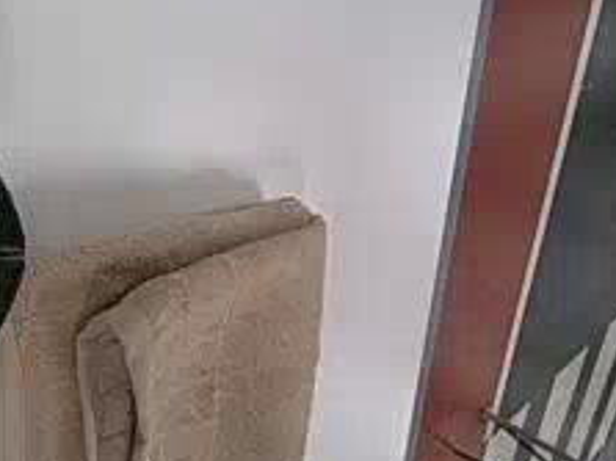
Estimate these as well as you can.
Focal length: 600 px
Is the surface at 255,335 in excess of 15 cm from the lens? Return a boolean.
true
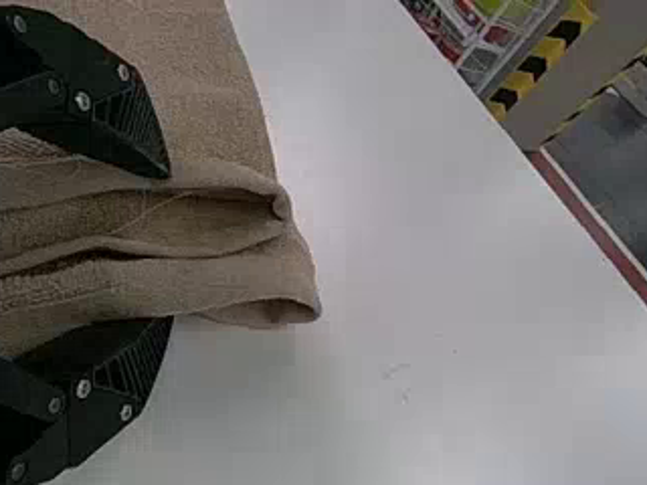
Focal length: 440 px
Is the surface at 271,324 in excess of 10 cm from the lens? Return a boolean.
true
